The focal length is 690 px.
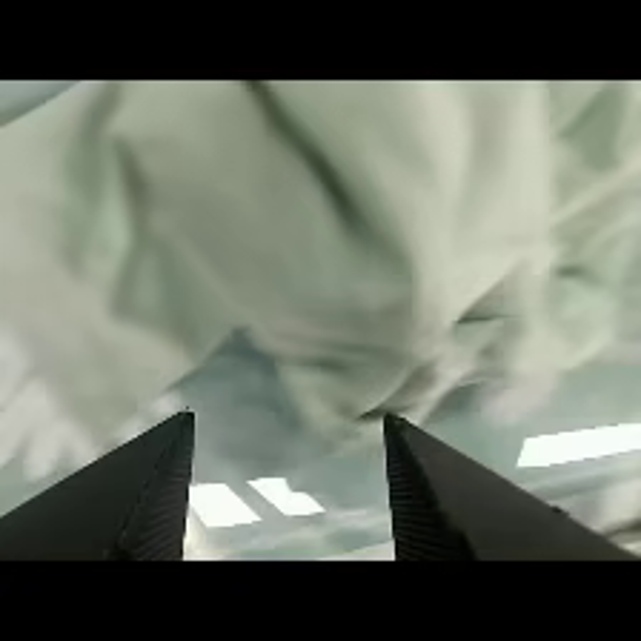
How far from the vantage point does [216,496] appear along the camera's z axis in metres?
0.334

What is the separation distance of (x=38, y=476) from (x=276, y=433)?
0.385 feet

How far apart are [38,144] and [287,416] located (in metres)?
0.174

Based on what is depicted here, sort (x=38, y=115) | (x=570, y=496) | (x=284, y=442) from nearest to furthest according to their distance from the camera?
(x=38, y=115), (x=284, y=442), (x=570, y=496)

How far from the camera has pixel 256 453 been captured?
0.348m

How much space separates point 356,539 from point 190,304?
7.42 inches

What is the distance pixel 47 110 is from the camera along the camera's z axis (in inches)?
9.58

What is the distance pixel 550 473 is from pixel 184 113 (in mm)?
375

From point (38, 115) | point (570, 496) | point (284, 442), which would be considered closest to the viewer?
point (38, 115)

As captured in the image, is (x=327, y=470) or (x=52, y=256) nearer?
(x=52, y=256)

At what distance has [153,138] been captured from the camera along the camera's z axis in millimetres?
267

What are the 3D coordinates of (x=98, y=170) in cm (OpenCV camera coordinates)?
(-7.5, -6.1, 25.9)

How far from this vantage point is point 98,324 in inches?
10.81

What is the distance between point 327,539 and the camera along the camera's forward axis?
0.388 meters

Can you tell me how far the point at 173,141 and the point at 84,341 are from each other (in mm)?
87

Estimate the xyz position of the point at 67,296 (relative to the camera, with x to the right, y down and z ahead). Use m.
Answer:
(-0.089, -0.014, 0.264)

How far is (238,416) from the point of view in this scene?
0.330m

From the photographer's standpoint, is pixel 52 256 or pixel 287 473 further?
pixel 287 473

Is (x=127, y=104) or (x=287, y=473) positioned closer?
(x=127, y=104)

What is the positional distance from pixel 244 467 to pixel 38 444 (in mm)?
108

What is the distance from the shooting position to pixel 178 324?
11.67 inches

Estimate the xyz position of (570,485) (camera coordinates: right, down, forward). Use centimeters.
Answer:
(20.6, 11.6, 52.0)

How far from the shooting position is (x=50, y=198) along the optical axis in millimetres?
252
